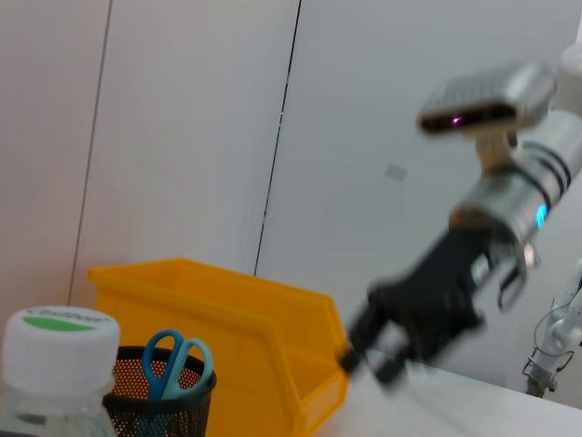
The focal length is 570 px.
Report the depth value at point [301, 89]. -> 893 millimetres.
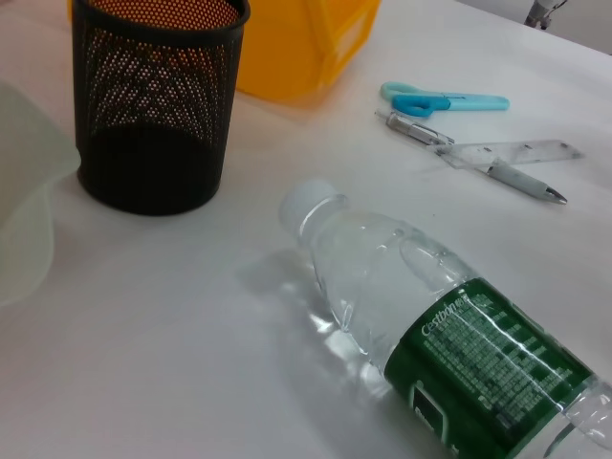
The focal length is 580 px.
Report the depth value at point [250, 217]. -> 326 millimetres.
